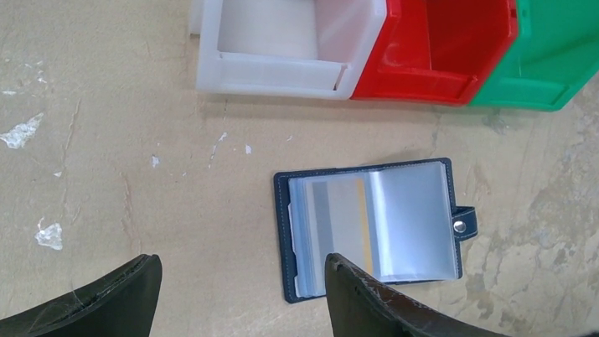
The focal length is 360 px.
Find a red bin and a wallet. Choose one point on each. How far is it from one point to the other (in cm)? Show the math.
Red bin: at (448, 34), depth ≈ 32.3 cm
Wallet: at (376, 214), depth ≈ 30.3 cm
Gap in the image plane ≈ 17.7 cm
Depth gap = 32.3 − 30.3 = 2.0 cm
Distance = √(gap in the image plane² + depth gap²) = √(17.7² + 2.0²) = 17.8 cm
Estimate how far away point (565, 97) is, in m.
0.343
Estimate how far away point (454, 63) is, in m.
0.320
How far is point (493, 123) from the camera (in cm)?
36.9
